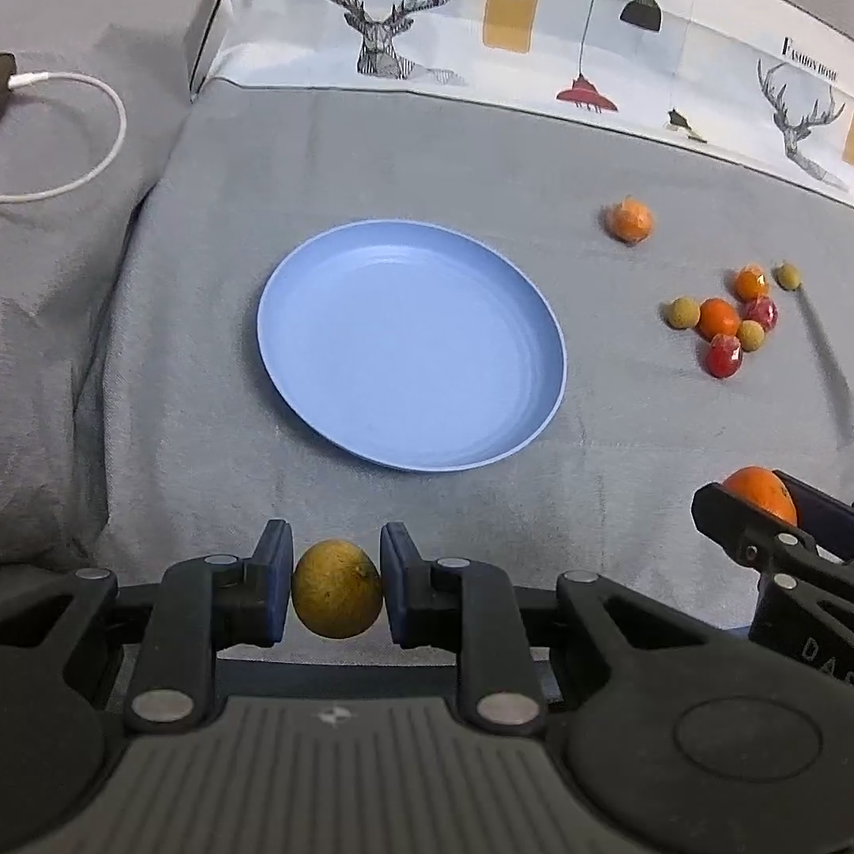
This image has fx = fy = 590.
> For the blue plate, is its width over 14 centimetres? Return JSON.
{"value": true}
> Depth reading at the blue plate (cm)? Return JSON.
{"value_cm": 38.0}
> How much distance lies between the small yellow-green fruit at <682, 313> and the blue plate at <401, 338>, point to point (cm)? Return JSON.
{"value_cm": 23.8}
